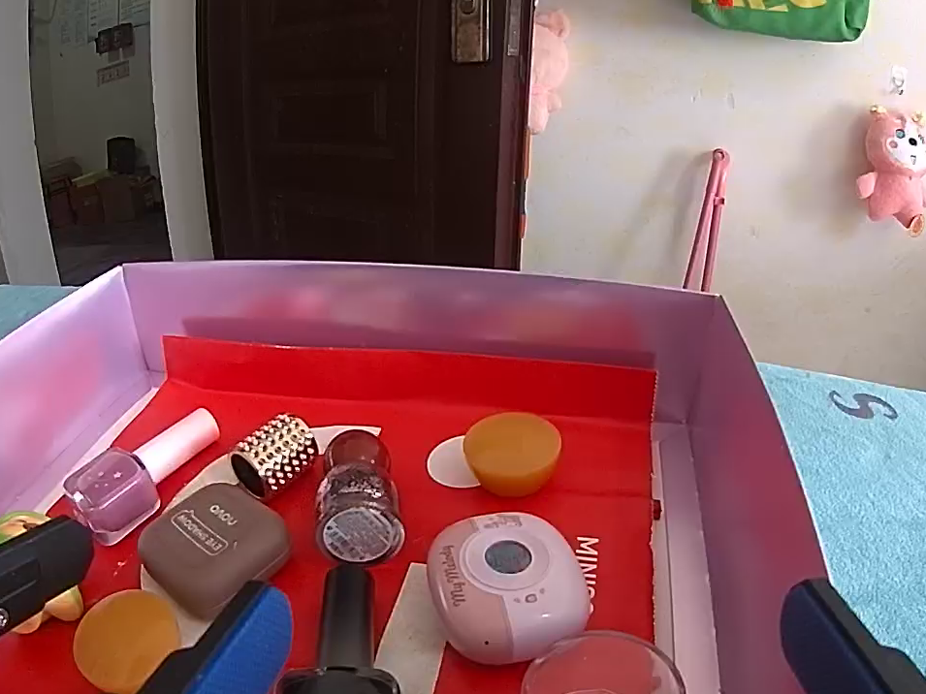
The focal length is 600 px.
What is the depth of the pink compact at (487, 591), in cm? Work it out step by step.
Physical size ≈ 4.3 cm
Opposite edges: (436, 609), (577, 562)
Size in the image = √((577 − 436)² + (609 − 562)²) = 149 px
Distance = focal length × physical size ÷ size in the image = 600 × 4.3 ÷ 149 = 17.3 cm
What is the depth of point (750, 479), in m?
0.17
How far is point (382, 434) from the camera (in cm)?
25.3
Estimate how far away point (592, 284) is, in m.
0.24
